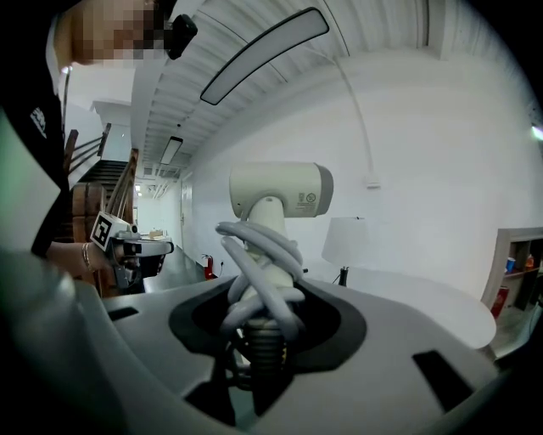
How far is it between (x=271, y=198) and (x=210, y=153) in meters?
2.257

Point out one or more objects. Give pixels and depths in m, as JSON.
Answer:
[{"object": "dryer", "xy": [281, 191], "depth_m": 0.131}]

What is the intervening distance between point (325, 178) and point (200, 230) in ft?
8.091

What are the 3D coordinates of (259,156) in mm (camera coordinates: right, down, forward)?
(-131, -592, 1247)

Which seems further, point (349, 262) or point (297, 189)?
point (349, 262)

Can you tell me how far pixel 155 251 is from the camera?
0.646ft

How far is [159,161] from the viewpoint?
2150 mm

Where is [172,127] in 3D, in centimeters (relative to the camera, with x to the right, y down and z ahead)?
(-155.5, -135.5, 147.6)

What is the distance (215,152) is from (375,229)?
2.188m

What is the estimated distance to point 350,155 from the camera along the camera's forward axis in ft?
2.455

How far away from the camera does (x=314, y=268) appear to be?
881 mm

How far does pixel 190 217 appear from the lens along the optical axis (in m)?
2.484

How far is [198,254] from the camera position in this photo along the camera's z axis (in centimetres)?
232.8

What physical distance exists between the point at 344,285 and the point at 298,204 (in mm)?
563

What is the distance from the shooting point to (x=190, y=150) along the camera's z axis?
7.538ft

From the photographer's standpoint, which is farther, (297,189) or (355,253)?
(355,253)

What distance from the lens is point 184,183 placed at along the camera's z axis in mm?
2737

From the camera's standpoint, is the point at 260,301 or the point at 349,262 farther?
the point at 349,262
